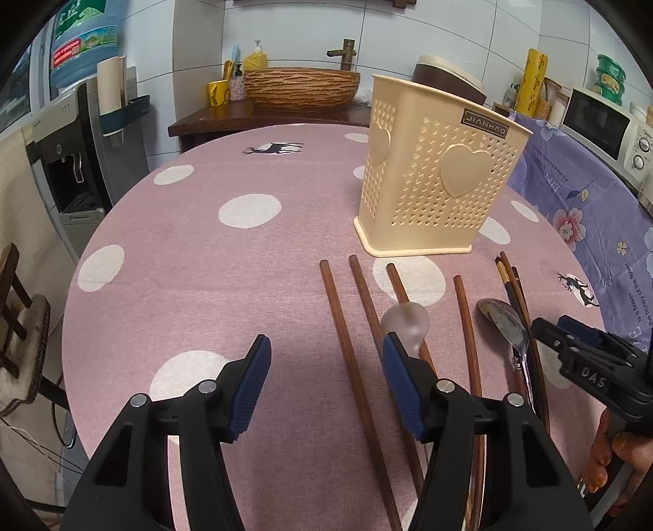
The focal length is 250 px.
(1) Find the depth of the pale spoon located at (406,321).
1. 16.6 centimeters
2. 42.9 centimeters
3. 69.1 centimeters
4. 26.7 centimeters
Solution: 1
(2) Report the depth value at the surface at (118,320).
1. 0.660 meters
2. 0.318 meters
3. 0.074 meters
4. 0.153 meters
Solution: 4
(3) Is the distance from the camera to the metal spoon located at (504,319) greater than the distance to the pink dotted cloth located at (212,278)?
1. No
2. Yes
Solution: 1
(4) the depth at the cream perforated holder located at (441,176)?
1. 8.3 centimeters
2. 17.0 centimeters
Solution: 2
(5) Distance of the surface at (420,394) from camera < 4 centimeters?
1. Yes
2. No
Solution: 2
